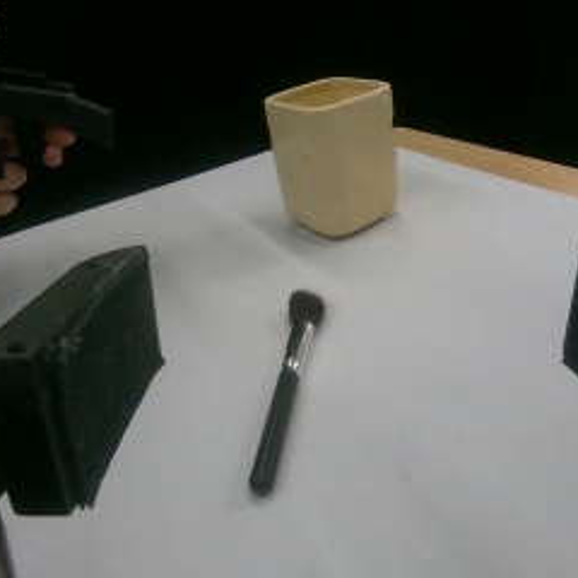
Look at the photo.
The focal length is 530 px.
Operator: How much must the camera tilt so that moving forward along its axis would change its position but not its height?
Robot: about 31°
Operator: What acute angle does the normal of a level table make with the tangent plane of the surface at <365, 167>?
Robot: about 2°
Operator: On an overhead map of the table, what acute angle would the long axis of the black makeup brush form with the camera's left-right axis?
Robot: about 81°
